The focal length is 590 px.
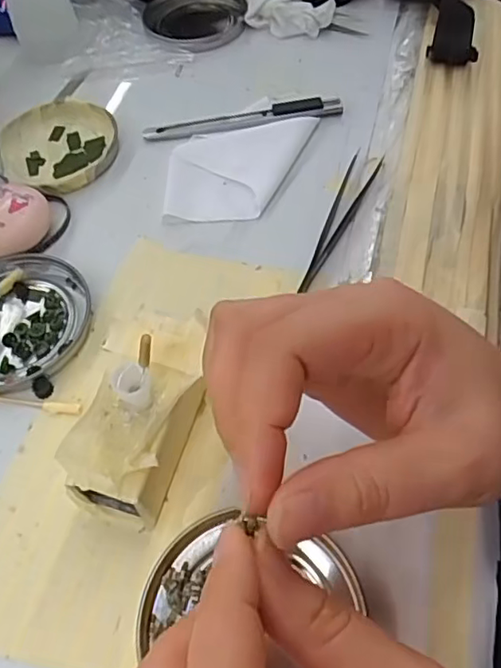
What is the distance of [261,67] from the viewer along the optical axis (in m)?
0.40

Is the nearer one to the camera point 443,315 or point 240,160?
point 443,315

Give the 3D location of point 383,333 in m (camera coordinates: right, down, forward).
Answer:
(0.038, 0.000, 0.166)

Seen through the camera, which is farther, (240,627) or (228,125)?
(228,125)

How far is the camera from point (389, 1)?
17.04 inches

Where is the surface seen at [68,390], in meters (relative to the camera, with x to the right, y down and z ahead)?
(-0.086, 0.026, 0.278)

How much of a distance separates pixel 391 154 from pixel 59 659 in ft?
0.98

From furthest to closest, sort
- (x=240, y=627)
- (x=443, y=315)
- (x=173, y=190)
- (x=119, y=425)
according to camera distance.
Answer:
1. (x=173, y=190)
2. (x=119, y=425)
3. (x=443, y=315)
4. (x=240, y=627)

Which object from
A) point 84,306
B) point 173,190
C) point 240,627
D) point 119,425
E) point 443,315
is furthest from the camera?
point 173,190

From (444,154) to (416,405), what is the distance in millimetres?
211

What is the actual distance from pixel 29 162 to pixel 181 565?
0.26 m

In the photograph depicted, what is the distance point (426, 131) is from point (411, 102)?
33 mm

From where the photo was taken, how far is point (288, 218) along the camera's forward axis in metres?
0.32

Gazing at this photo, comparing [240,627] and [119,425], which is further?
[119,425]

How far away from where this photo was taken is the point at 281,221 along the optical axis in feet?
1.05

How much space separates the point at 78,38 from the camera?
42.2 centimetres

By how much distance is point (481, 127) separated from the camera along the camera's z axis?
1.143ft

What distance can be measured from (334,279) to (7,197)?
0.18m

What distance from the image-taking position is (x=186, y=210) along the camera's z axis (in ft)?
1.08

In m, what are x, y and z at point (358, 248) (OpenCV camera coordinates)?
(0.058, -0.046, 0.310)

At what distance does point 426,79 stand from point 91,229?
9.28 inches

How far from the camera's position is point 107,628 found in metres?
0.22

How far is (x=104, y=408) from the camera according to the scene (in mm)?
234
